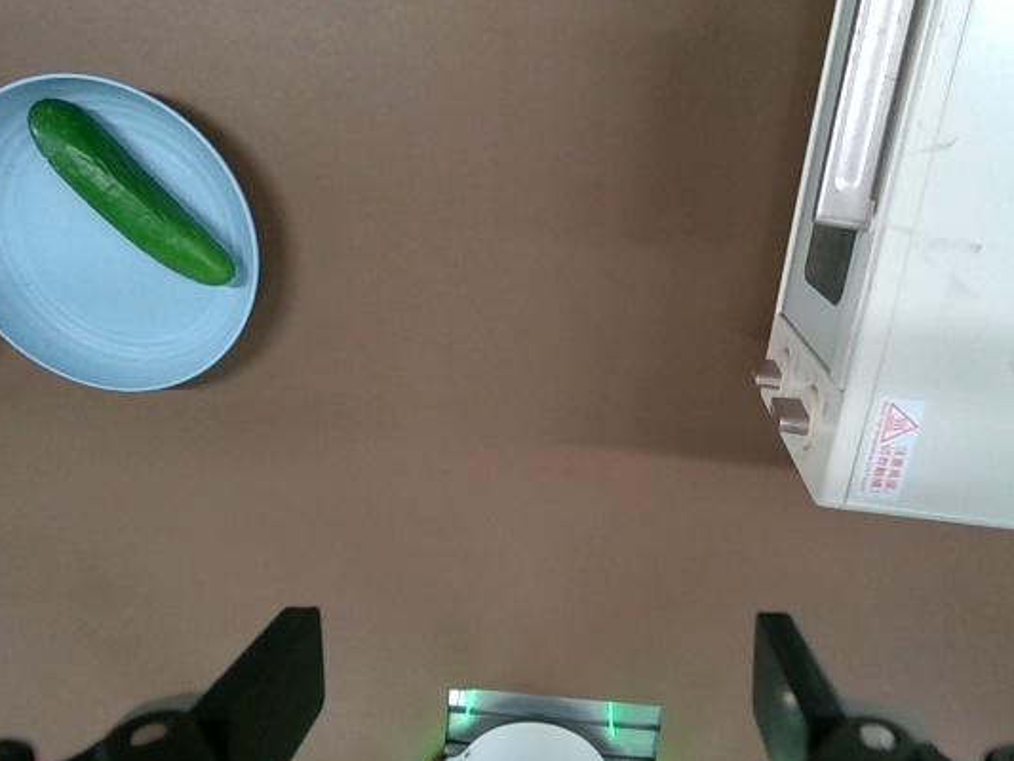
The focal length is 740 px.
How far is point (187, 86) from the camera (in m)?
0.507
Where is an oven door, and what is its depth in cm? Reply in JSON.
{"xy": [841, 189], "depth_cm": 34.3}
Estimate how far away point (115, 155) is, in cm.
49.8
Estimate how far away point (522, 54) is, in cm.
50.0
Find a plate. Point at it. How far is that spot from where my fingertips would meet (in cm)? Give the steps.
Where the fingertips would meet: at (552, 612), depth ≈ 15.5 cm
Plate: at (94, 312), depth ≈ 55.4 cm
Forward = object depth − fingertip depth = 55.4 − 15.5 = 39.9 cm
Right of the fingertips ≈ -37.5 cm
Down from the fingertips ≈ -9.0 cm
Total distance = √(forward² + right² + down²) = √(39.9² + (-37.5)² + (-9.0)²) = 55.5 cm
